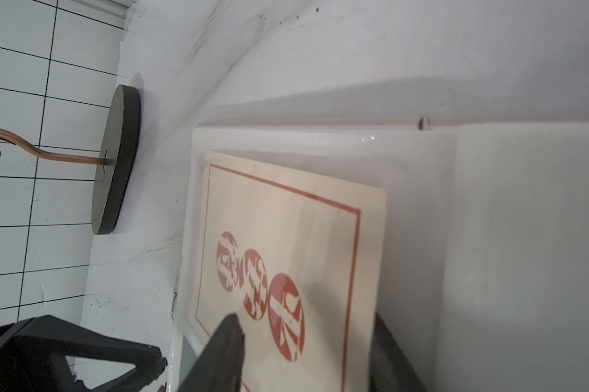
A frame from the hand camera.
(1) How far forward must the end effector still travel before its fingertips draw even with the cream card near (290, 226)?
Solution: About 0.036 meters
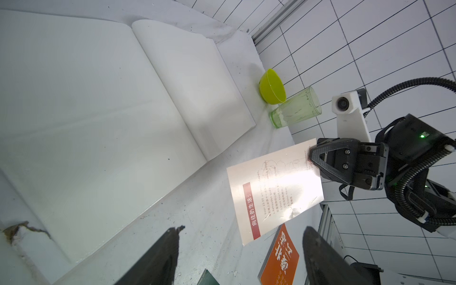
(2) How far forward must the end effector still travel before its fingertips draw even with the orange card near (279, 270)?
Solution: About 0.128 meters
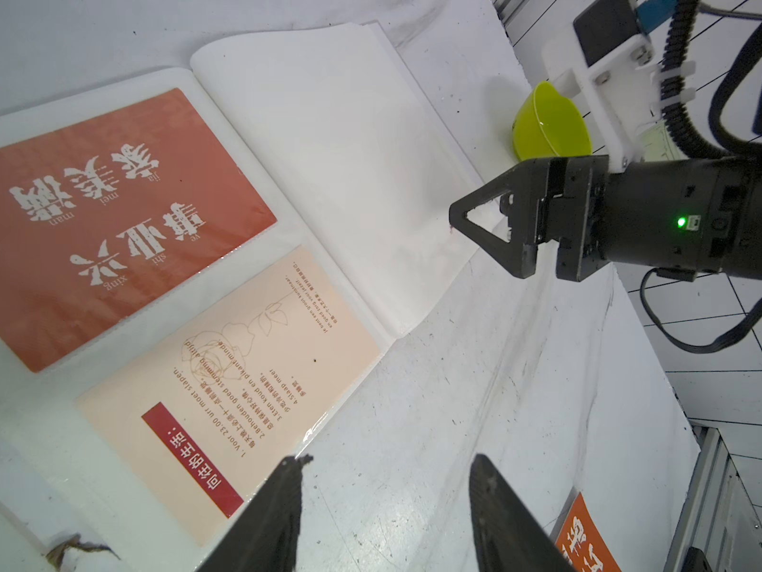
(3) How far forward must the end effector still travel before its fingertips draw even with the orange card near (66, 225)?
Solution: About 0.103 meters
